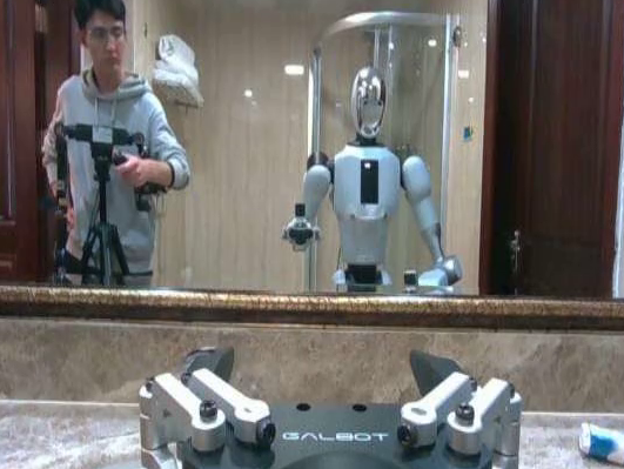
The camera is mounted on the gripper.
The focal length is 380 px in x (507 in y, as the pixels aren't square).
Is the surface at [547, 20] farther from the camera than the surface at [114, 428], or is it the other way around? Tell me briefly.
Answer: Probably the surface at [547, 20].
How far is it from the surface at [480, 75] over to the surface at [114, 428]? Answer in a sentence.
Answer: That's roughly 1.97 m.
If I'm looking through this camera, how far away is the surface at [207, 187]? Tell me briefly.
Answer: Roughly 2.48 m from the viewpoint.
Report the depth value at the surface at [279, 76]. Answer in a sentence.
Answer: It's roughly 2.70 m from the lens.
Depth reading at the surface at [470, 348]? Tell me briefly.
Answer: Approximately 0.76 m.
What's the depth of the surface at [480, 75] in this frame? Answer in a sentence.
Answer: I'd say 1.94 m.
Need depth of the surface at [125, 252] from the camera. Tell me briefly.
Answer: 1.41 m.
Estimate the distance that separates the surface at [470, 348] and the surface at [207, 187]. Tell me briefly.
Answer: 2.03 m or so.
